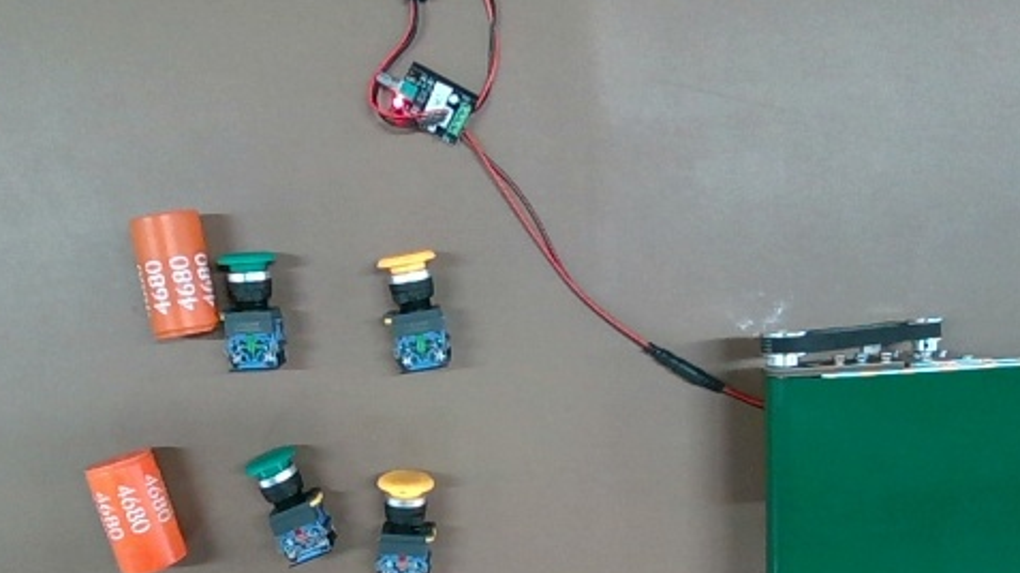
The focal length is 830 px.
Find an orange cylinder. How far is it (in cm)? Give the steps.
Pixel: (131, 497)
Edges: (116, 458), (157, 571)
Size in pixels = sqrt((157 - 116)**2 + (571 - 458)**2) = 120 px
Actual size ~ 8.2 cm
Distance from the camera = focal length * actual size / size in pixels = 830 * 8.2 / 120 = 56.7 cm
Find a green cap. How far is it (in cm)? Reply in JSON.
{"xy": [276, 460], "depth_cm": 57.1}
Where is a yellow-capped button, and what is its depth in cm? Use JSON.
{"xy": [405, 486], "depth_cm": 56.8}
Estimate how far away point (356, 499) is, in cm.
60.1
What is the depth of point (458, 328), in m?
0.577
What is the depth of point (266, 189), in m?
0.566
